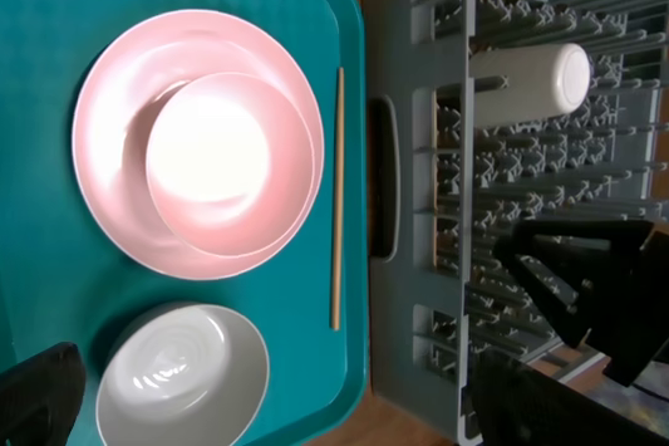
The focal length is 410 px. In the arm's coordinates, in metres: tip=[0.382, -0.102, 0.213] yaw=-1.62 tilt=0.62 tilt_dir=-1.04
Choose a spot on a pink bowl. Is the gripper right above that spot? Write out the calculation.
Pink bowl: at (230, 157)
Where the gripper would land: (121, 236)
Gap right in the picture ≈ 0.084 m
Gap up in the picture ≈ 0.052 m
Picture right, in the arm's axes = (cos(yaw), sin(yaw)) = (cos(-1.62), sin(-1.62)) = (-0.049, -0.999)
Picture up, in the arm's axes = (-sin(yaw), cos(yaw)) = (0.999, -0.049)
Move = gap right · picture right + gap up · picture up = 0.084 · (-0.049, -0.999) + 0.052 · (0.999, -0.049) = (0.048, -0.086) m
Goal = tip + move = (0.382, -0.102) + (0.048, -0.086) = (0.430, -0.188) m
Distance to move = √(0.048² + (-0.086)²) = 0.098 m
Lined up (within 0.02 m)? 0.098 ≥ 0.02, so no
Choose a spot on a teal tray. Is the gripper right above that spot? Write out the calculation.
Teal tray: at (11, 45)
Where the gripper would land: (121, 236)
Gap right in the picture ≈ -0.053 m
Gap up in the picture ≈ 0.115 m
Picture right, in the arm's axes = (cos(yaw), sin(yaw)) = (cos(-1.62), sin(-1.62)) = (-0.049, -0.999)
Picture up, in the arm's axes = (-sin(yaw), cos(yaw)) = (0.999, -0.049)
Move = gap right · picture right + gap up · picture up = -0.053 · (-0.049, -0.999) + 0.115 · (0.999, -0.049) = (0.117, 0.047) m
Goal = tip + move = (0.382, -0.102) + (0.117, 0.047) = (0.499, -0.055) m
Distance to move = √(0.117² + 0.047²) = 0.126 m
Lined up (within 0.02 m)? 0.126 ≥ 0.02, so no
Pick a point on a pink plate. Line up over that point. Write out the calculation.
Pink plate: at (187, 44)
Where the gripper would land: (121, 236)
Gap right in the picture ≈ 0.051 m
Gap up in the picture ≈ 0.129 m
Picture right, in the arm's axes = (cos(yaw), sin(yaw)) = (cos(-1.62), sin(-1.62)) = (-0.049, -0.999)
Picture up, in the arm's axes = (-sin(yaw), cos(yaw)) = (0.999, -0.049)
Move = gap right · picture right + gap up · picture up = 0.051 · (-0.049, -0.999) + 0.129 · (0.999, -0.049) = (0.126, -0.057) m
Goal = tip + move = (0.382, -0.102) + (0.126, -0.057) = (0.508, -0.159) m
Distance to move = √(0.126² + (-0.057)²) = 0.138 m
Lined up to begin with (within 0.02 m)? 0.138 ≥ 0.02, so no
